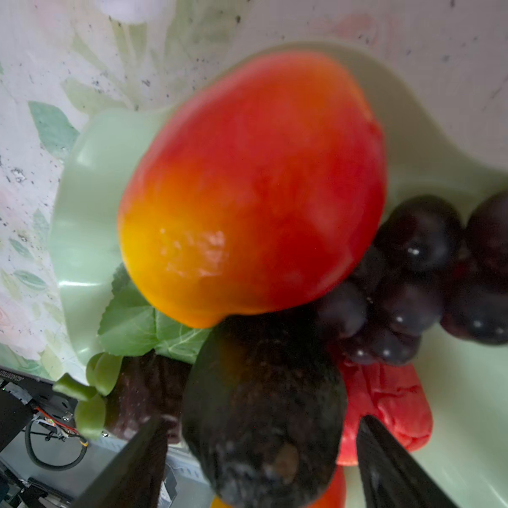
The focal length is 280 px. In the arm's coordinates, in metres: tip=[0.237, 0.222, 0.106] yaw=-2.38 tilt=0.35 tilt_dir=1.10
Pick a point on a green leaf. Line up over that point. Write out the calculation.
Green leaf: pixel (135, 324)
Spot straight below the gripper: (309, 273)
Offset right in the image ≈ -0.060 m
Offset up in the image ≈ 0.011 m (measured in the arm's xy plane; from this camera angle, the point appears below the landing spot)
Image right, in the arm's axes = (cos(yaw), sin(yaw)) = (cos(-2.38), sin(-2.38)) = (-0.724, -0.690)
Image up, in the arm's axes = (-sin(yaw), cos(yaw)) = (0.690, -0.724)
Move = offset right · image right + offset up · image up = -0.060 · (-0.724, -0.690) + 0.011 · (0.690, -0.724) = (0.051, 0.033) m
New position = tip + move = (0.237, 0.222) + (0.051, 0.033) = (0.288, 0.255) m
Length of the move = √(0.051² + 0.033²) = 0.061 m
Lined up to begin with (within 0.02 m)? 0.061 ≥ 0.02, so no
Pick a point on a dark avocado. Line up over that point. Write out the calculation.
Dark avocado: pixel (260, 409)
Spot straight below the gripper: (309, 273)
Offset right in the image ≈ 0.005 m (measured in the arm's xy plane; from this camera angle, the point appears left of the landing spot)
Offset up in the image ≈ 0.028 m (measured in the arm's xy plane; from this camera angle, the point appears below the landing spot)
Image right, in the arm's axes = (cos(yaw), sin(yaw)) = (cos(-2.38), sin(-2.38)) = (-0.724, -0.690)
Image up, in the arm's axes = (-sin(yaw), cos(yaw)) = (0.690, -0.724)
Move = offset right · image right + offset up · image up = 0.005 · (-0.724, -0.690) + 0.028 · (0.690, -0.724) = (0.016, -0.024) m
New position = tip + move = (0.237, 0.222) + (0.016, -0.024) = (0.253, 0.198) m
Length of the move = √(0.016² + (-0.024)²) = 0.029 m
Lined up to begin with (within 0.02 m)? 0.029 ≥ 0.02, so no
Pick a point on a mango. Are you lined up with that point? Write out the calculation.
Mango: pixel (250, 185)
Spot straight below the gripper: (309, 273)
Offset right in the image ≈ 0.000 m
Offset up in the image ≈ 0.079 m
Image right, in the arm's axes = (cos(yaw), sin(yaw)) = (cos(-2.38), sin(-2.38)) = (-0.724, -0.690)
Image up, in the arm's axes = (-sin(yaw), cos(yaw)) = (0.690, -0.724)
Move = offset right · image right + offset up · image up = 0.000 · (-0.724, -0.690) + 0.079 · (0.690, -0.724) = (0.055, -0.057) m
New position = tip + move = (0.237, 0.222) + (0.055, -0.057) = (0.292, 0.165) m
Length of the move = √(0.055² + (-0.057)²) = 0.079 m
Lined up (within 0.02 m)? 0.079 ≥ 0.02, so no
